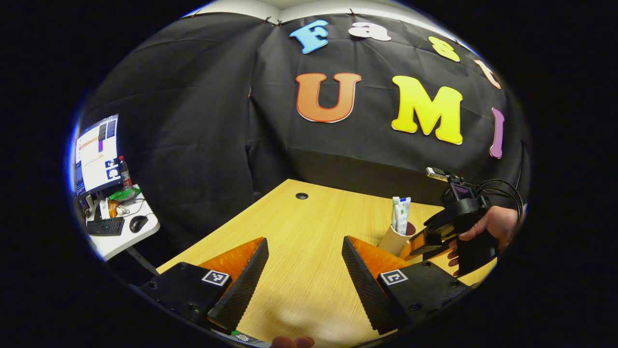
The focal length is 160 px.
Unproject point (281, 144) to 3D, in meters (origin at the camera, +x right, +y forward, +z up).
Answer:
(-0.126, 0.720, 0.185)

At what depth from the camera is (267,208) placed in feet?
1.627

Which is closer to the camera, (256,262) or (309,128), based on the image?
(256,262)

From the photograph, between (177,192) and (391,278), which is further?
(177,192)

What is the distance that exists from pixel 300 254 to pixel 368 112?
61.7 cm

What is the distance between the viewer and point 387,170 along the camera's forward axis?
23.13 inches

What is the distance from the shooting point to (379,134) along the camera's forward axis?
55.9 centimetres

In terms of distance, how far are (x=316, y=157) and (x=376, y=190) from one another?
0.318 m

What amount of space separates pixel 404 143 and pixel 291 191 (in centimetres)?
52.0

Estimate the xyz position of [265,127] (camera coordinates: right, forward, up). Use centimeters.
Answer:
(-21.2, 72.0, 29.0)

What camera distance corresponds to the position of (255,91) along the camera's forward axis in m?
0.640

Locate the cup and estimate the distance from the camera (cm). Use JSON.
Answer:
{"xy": [395, 239], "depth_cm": 29.4}

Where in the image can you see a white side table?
(131, 240)

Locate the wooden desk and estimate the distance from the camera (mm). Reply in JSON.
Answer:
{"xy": [309, 227], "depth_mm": 426}

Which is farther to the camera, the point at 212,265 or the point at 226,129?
the point at 226,129

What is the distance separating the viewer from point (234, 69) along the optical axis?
523 mm

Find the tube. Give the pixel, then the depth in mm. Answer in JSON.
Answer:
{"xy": [400, 214], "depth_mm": 313}

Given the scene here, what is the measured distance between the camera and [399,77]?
426mm

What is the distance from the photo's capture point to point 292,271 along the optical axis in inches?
10.92

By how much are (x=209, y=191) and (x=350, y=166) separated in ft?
2.265

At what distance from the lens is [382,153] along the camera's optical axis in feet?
1.891
